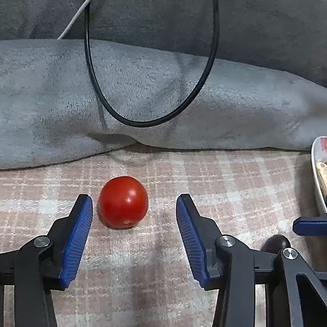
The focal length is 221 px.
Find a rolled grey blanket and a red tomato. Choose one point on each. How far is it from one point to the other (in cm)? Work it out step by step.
Rolled grey blanket: pixel (32, 99), depth ≈ 13.5 cm
Red tomato: pixel (124, 202), depth ≈ 12.6 cm
Gap in the image plane ≈ 9.0 cm
Depth gap = 13.5 − 12.6 = 0.9 cm
Total distance = √(gap in the image plane² + depth gap²) = √(9.0² + 0.9²) = 9.0 cm
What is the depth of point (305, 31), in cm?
16.0
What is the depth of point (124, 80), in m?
0.14
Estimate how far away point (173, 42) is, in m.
0.17
